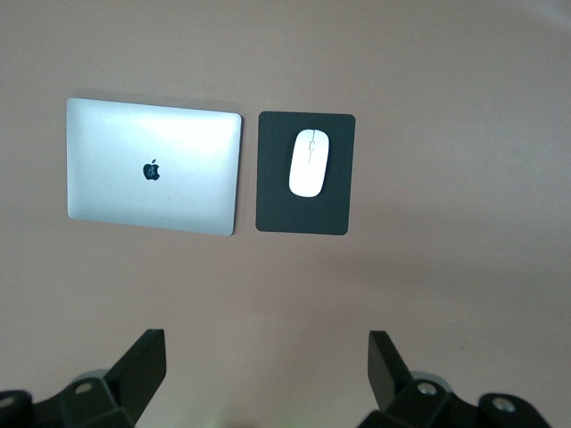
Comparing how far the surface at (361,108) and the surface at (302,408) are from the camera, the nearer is the surface at (361,108).
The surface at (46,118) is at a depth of 601 millimetres.
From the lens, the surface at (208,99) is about 586 millimetres away.
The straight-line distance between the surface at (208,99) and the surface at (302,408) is 609 millimetres.
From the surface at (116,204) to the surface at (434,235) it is 571 millimetres.
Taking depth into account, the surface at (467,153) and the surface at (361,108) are 198 millimetres apart.
